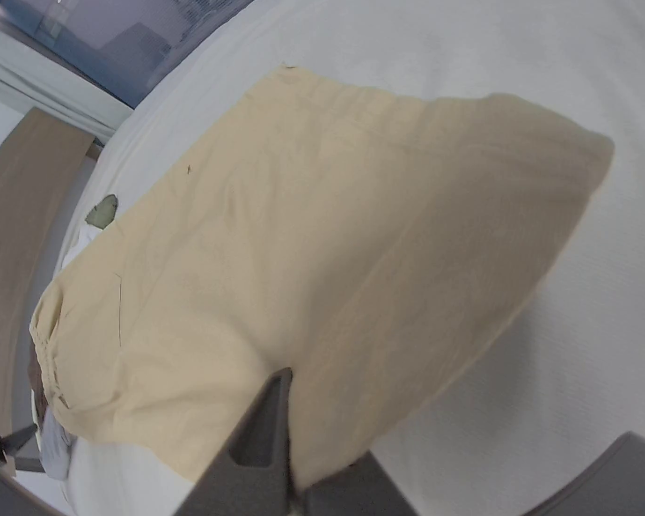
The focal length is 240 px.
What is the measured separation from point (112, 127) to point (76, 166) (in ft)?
0.84

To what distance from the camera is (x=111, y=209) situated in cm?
32.9

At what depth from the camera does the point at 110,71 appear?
646mm

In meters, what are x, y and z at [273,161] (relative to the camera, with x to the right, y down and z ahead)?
(-0.029, -0.059, 0.139)

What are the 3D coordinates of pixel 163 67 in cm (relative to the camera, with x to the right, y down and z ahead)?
(-69.9, -86.5, 76.1)

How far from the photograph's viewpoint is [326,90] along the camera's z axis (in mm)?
143

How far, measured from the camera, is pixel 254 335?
0.335ft

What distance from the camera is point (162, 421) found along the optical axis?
10.9cm

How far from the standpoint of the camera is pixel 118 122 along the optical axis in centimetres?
79.0

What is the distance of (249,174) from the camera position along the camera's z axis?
145 mm

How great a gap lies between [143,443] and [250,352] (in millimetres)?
119

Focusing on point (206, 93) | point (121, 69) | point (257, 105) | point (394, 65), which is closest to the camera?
point (394, 65)

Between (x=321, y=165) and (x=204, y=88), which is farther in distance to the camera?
(x=204, y=88)

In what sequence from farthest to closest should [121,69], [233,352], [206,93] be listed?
1. [121,69]
2. [206,93]
3. [233,352]

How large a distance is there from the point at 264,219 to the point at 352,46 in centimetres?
17.6

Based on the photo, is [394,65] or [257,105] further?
[257,105]

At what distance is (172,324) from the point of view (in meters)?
0.12

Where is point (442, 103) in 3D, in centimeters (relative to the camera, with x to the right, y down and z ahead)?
(6.0, -7.4, 10.0)

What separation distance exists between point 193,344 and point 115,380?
0.378ft

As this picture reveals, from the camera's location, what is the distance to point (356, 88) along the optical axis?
134 mm

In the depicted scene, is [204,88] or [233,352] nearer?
[233,352]

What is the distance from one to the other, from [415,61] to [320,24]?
183 mm

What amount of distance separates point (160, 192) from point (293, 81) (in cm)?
16.5
